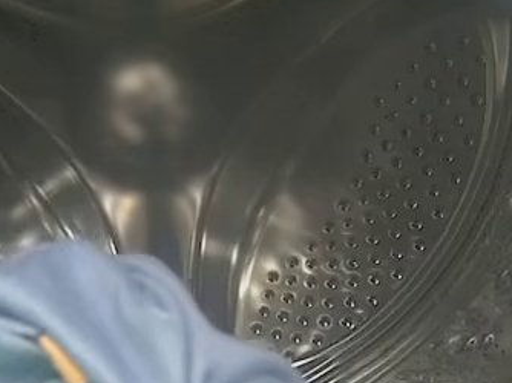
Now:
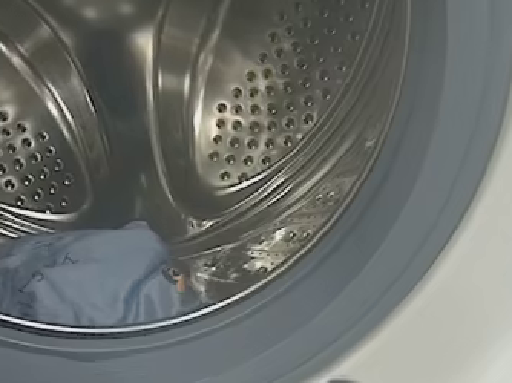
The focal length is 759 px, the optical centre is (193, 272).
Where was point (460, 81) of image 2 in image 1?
out of view
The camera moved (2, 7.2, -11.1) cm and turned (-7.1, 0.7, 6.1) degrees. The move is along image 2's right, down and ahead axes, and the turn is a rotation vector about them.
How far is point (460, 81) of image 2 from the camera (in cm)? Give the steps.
Match in image 1: out of view, so can't triangulate
Depth ≈ 28.6 cm
